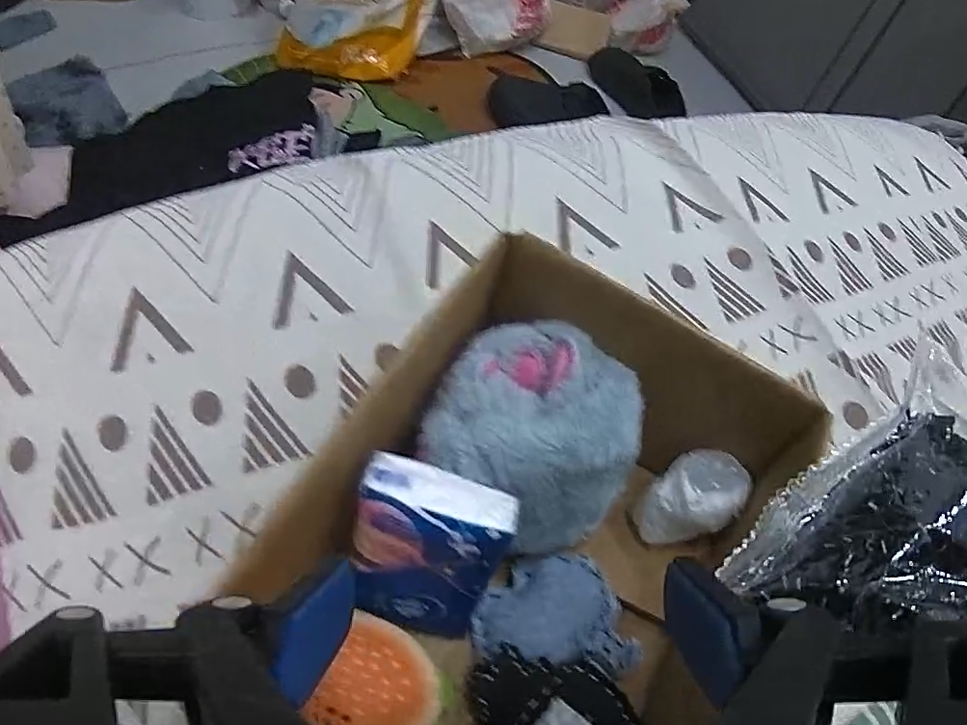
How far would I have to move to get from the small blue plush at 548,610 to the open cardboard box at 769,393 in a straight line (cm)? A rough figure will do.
12 cm

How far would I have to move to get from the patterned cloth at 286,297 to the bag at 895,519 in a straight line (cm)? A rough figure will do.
29 cm

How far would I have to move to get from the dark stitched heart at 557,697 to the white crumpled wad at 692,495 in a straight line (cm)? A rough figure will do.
10 cm

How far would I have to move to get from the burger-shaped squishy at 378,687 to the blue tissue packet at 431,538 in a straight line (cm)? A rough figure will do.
6 cm

